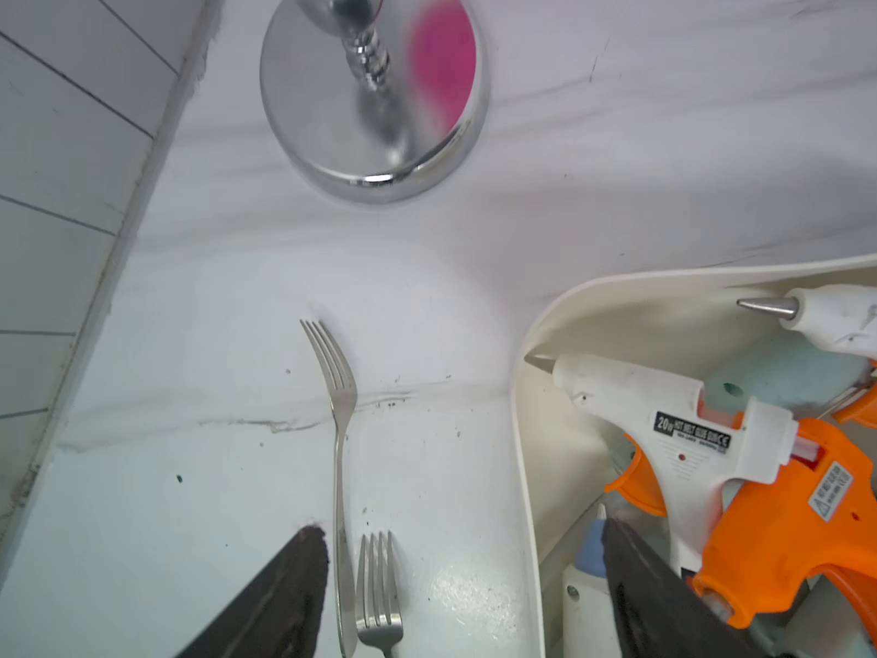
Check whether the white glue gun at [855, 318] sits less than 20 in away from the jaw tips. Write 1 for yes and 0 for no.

1

